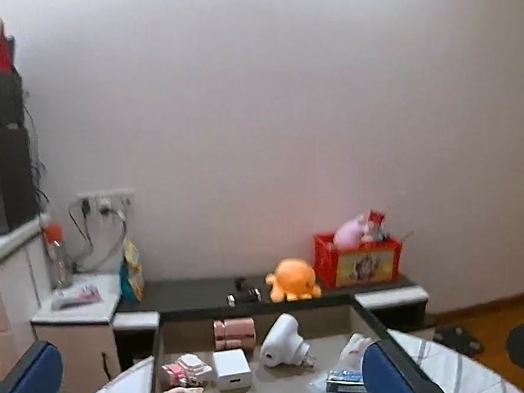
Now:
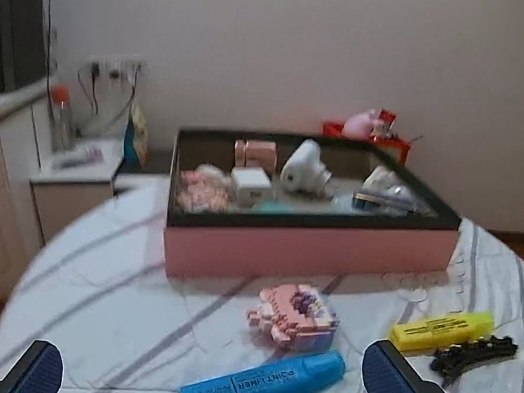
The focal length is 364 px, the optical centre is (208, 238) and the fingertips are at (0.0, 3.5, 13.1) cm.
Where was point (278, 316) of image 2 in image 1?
out of view
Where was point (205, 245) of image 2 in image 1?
out of view
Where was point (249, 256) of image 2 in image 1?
out of view
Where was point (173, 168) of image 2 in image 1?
[155, 359]
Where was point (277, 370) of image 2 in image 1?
out of view
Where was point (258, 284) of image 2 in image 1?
out of view
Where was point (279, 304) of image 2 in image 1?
out of view
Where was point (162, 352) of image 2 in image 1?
out of view
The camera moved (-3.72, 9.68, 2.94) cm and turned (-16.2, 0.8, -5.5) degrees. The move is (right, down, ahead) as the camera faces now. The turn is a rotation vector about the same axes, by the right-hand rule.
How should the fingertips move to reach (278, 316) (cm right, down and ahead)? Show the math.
Same point in image 1: out of view, so can't triangulate
Estimated depth ≈ 23.2 cm
Right of the camera ≈ 4.6 cm
Down from the camera ≈ 5.1 cm
From the fingertips = (right, down, depth) − fingertips = (4.6, 5.1, 23.2) − (0.0, 3.5, 13.1) = (4.6, 1.6, 10.1) cm
Between the fingers? no
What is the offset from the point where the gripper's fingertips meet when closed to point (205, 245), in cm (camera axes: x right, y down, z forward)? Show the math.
Same point in image 1: out of view, so can't triangulate
Estimated depth ≈ 28.4 cm
Right of the camera = (x − centre x) × depth ÷ focal length = (205 − 208) × 28.4 ÷ 364 = -0.2 cm
Down from the camera = (y − centre y) × depth ÷ focal length = (245 − 238) × 28.4 ÷ 364 = 0.5 cm
From the fingertips = (right, down, depth) − fingertips = (-0.2, 0.5, 28.4) − (0.0, 3.5, 13.1) = (-0.2, -3.0, 15.3) cm
Between the fingers? no
